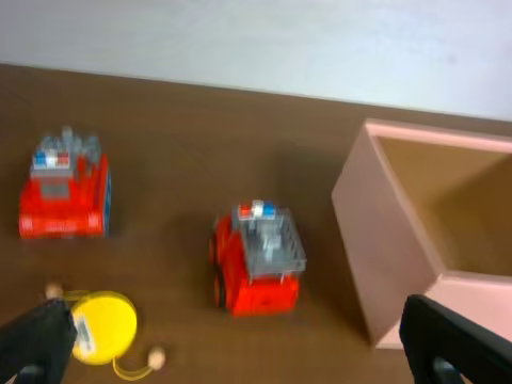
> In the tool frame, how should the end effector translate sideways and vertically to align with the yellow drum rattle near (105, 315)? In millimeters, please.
Left 100mm; down 123mm.
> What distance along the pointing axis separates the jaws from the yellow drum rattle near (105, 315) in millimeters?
~120mm.
